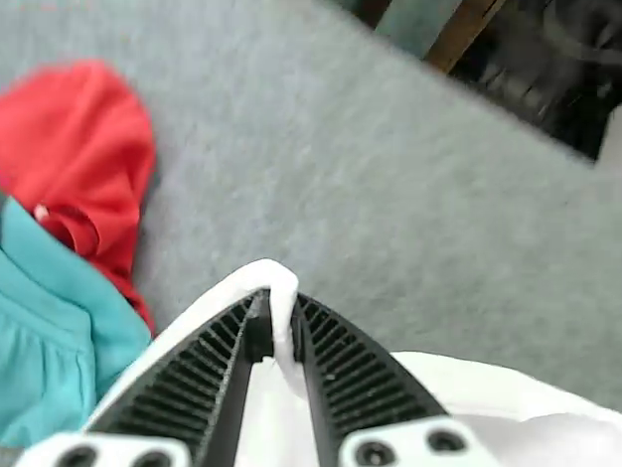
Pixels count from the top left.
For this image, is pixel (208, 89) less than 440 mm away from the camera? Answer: yes
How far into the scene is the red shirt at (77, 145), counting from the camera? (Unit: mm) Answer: approx. 248 mm
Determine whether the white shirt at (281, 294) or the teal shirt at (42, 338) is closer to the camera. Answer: the white shirt
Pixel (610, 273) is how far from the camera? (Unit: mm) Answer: approx. 347 mm
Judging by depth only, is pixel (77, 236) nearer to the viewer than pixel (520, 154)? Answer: yes
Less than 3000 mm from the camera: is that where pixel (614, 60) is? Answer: yes
